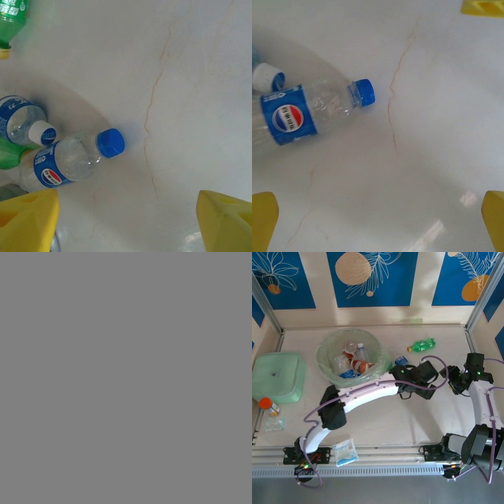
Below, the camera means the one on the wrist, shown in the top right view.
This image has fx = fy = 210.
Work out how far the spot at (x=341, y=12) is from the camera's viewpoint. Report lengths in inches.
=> 10.8 in
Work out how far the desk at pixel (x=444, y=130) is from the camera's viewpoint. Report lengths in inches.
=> 10.1 in
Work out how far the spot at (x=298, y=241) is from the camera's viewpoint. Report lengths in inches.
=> 9.1 in
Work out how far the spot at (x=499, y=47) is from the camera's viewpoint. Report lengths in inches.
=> 10.9 in
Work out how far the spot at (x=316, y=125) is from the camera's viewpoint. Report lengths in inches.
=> 8.2 in
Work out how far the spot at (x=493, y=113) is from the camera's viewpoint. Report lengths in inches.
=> 10.3 in
